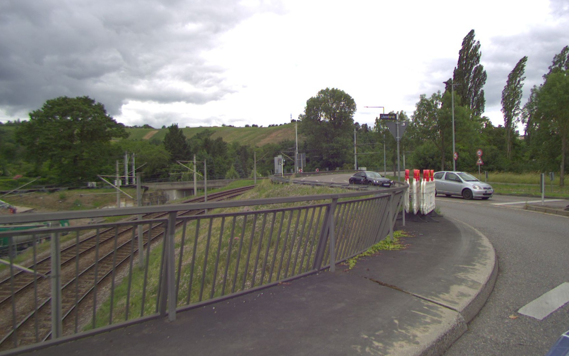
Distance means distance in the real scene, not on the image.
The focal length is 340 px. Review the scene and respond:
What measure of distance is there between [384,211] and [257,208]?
12.6m

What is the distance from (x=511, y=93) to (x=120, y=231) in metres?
56.8

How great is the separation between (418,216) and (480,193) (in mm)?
11101

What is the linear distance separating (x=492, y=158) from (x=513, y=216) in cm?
4315

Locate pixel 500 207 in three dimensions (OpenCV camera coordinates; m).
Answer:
(8.42, 1.10, 13.12)

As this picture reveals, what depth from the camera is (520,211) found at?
11.6 metres

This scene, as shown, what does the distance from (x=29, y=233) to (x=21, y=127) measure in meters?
54.8

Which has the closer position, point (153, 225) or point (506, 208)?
point (506, 208)

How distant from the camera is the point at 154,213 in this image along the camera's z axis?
39903 mm

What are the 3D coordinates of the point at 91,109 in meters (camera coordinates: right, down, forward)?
(-41.20, -14.17, 74.67)

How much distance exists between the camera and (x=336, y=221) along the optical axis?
1145 centimetres

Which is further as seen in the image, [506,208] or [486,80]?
[486,80]

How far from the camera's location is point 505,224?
912 centimetres

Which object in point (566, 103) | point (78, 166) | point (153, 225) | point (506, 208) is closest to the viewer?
point (506, 208)

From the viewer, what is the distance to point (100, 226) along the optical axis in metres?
33.5

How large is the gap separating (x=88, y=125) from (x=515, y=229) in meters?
78.6

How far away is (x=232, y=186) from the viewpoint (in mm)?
61530

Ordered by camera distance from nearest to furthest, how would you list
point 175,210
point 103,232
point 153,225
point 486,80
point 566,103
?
1. point 566,103
2. point 103,232
3. point 153,225
4. point 175,210
5. point 486,80

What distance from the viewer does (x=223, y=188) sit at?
59.5 meters

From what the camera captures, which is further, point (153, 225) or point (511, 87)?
point (511, 87)

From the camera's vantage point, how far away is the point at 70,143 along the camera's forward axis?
73651 mm

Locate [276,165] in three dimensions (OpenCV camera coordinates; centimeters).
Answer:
(-113, -181, 5057)

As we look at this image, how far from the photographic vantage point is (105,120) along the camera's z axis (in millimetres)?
77193
